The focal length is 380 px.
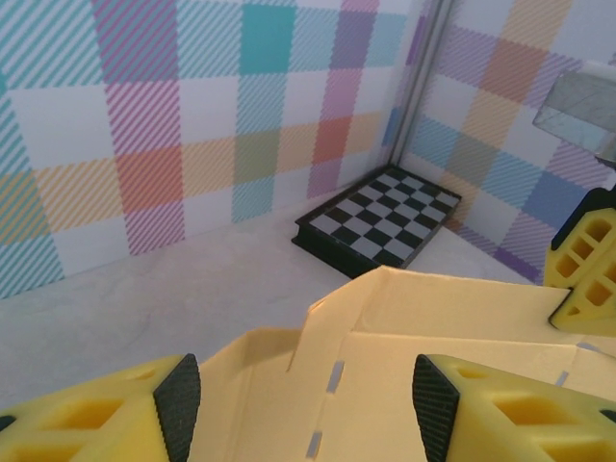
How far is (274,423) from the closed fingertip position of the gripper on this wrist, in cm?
10.6

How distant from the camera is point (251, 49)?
20.12 inches

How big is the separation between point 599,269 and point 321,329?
0.14 m

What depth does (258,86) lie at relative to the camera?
0.55 m

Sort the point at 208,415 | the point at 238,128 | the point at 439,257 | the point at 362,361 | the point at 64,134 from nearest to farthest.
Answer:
1. the point at 208,415
2. the point at 362,361
3. the point at 64,134
4. the point at 238,128
5. the point at 439,257

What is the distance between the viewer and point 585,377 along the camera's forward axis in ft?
0.73

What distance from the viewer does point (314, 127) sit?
67.5 centimetres

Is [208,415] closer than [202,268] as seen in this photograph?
Yes

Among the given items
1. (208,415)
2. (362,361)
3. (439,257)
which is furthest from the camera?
(439,257)

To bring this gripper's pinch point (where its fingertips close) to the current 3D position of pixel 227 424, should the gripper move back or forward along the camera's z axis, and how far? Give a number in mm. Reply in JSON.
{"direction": "forward", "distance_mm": 75}

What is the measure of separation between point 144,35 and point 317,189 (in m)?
0.43

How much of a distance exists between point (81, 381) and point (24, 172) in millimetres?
236

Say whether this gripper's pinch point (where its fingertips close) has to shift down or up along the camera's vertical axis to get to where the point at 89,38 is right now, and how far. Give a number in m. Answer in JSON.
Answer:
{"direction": "up", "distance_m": 0.234}

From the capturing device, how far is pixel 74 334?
1.459 feet

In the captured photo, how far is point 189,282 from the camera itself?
54.0 centimetres

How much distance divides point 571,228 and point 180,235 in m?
0.53

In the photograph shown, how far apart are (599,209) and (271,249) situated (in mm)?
488

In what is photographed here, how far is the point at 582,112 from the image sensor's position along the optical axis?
0.14 metres

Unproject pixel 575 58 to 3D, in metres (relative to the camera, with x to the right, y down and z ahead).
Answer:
(0.433, -0.277, 0.594)

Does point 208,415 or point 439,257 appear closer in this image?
point 208,415

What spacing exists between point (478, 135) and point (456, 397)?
30.61 inches

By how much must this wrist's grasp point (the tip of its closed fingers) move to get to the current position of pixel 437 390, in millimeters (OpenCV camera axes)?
(27, -2, -15)

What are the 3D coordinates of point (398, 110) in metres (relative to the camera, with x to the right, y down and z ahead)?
(0.208, -0.264, 0.815)

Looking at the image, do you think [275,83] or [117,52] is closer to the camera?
[117,52]

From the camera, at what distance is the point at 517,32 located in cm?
64.2

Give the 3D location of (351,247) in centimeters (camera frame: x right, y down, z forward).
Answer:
(7.8, 2.5, 59.9)

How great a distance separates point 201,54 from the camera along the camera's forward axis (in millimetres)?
470
